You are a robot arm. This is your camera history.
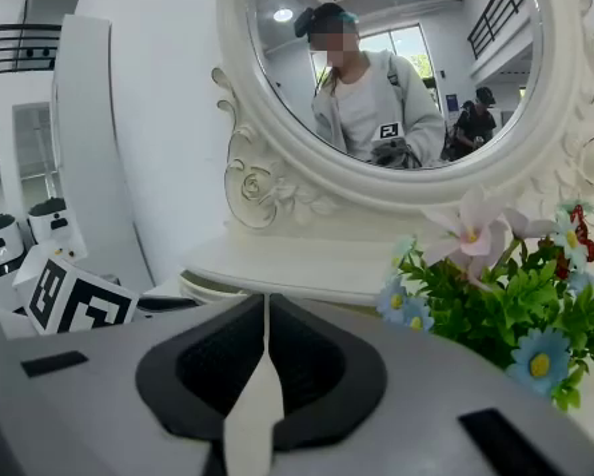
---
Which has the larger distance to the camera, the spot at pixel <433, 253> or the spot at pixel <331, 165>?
spot at pixel <331, 165>

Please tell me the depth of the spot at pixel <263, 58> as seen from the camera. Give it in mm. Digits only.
242

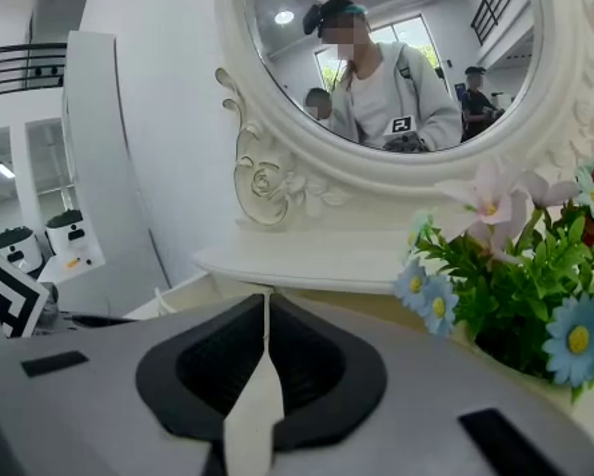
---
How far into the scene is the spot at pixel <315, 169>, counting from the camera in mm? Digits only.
283

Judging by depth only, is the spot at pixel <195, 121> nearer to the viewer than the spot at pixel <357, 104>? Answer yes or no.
No

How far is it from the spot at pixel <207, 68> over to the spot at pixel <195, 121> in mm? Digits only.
133

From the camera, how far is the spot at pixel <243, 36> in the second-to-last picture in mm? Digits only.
218

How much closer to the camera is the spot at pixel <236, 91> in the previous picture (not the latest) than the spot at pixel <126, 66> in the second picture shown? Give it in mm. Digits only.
219

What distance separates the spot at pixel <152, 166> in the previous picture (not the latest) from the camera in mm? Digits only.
540

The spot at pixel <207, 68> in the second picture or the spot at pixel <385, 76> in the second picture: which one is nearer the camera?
spot at pixel <385, 76> in the second picture

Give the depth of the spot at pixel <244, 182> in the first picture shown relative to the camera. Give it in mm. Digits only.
324

